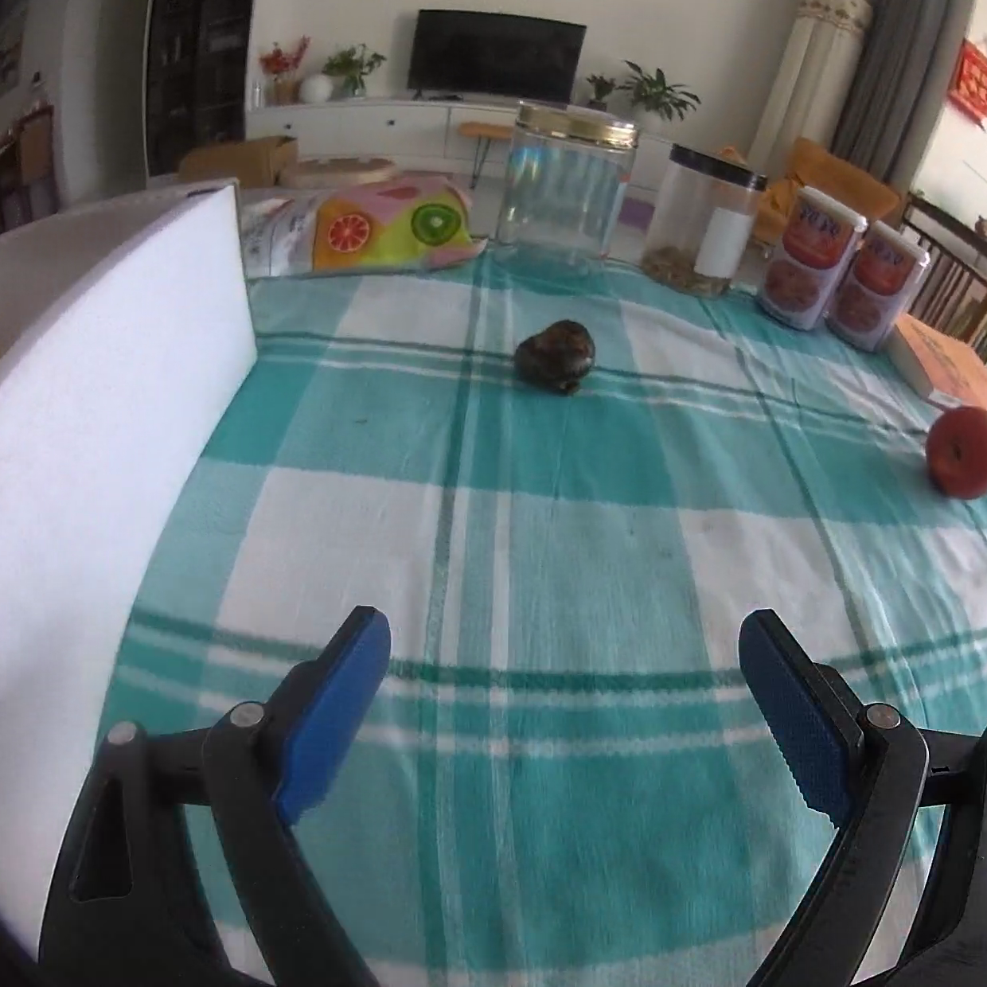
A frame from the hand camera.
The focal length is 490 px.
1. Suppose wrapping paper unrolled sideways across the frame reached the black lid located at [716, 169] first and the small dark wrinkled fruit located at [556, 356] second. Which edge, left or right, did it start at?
Right.
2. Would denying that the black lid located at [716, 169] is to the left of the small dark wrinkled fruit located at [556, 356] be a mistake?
No.
